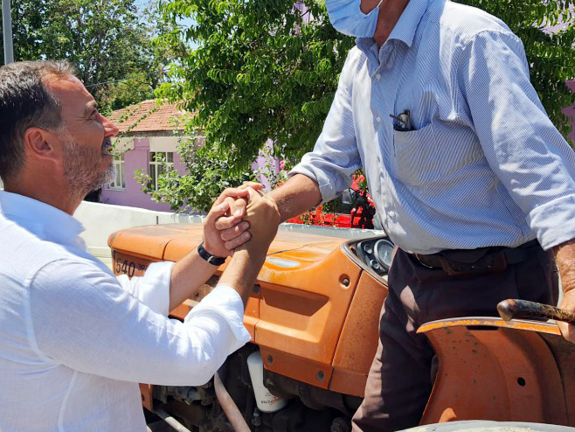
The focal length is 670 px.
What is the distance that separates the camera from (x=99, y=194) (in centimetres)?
2175

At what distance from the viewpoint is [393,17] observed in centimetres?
210

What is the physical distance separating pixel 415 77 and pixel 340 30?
42cm

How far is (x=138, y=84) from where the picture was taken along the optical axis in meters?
22.9

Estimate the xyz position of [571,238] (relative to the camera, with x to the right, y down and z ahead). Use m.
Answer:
(0.67, 0.05, 1.60)

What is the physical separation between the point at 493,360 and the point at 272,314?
103 centimetres

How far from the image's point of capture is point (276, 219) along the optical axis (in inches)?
86.5

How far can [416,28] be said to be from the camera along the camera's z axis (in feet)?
6.57

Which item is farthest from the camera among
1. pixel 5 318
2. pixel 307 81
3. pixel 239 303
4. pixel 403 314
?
pixel 307 81

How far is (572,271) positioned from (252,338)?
1.47 m

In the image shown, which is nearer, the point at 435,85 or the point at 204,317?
the point at 204,317

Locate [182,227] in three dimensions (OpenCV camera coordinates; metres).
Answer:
(-0.63, 0.07, 3.98)

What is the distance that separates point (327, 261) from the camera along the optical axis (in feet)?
8.08

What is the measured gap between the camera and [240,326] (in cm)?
163

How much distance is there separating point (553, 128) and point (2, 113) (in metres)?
1.38

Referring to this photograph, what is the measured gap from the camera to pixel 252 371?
2795mm

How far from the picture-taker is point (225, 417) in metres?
3.07

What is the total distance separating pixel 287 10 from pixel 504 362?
572 centimetres

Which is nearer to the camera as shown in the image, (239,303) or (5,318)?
(5,318)

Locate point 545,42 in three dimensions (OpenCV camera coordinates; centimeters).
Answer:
(253, -170, 657)

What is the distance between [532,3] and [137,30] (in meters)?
22.1

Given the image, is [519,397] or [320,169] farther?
[320,169]

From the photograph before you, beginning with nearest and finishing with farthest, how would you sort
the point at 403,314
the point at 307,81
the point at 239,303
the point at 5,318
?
1. the point at 5,318
2. the point at 239,303
3. the point at 403,314
4. the point at 307,81
